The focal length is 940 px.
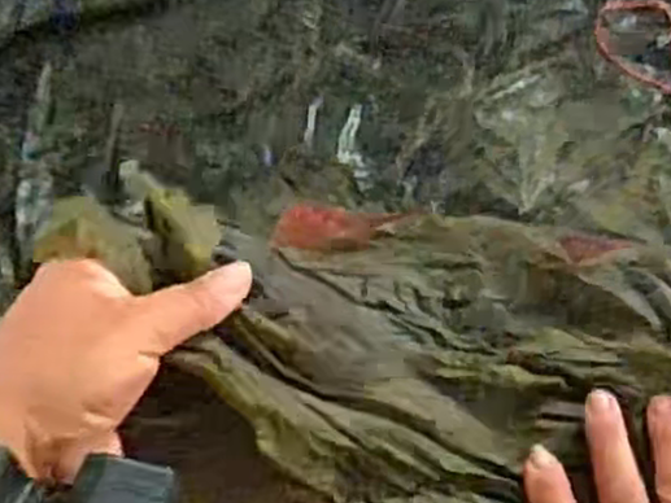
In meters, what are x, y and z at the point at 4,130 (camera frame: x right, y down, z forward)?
(-0.346, -0.138, 1.150)

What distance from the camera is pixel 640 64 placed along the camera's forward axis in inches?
39.96

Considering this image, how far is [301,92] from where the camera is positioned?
1.084 meters

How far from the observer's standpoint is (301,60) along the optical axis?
3.614 feet

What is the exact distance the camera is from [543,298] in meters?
0.481

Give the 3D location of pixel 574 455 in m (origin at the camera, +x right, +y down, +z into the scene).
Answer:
(0.117, 0.099, 0.449)

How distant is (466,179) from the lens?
0.980 m

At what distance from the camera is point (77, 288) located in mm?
384

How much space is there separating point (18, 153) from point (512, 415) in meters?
0.816

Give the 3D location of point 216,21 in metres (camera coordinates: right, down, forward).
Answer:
(-0.128, -0.272, 1.154)

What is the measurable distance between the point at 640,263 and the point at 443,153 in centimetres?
54.6

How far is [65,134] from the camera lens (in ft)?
3.708

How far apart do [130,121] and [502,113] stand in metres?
0.413

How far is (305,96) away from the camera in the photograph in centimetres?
108.1

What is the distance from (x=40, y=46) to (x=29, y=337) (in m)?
0.893

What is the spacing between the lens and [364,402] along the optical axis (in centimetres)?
43.5
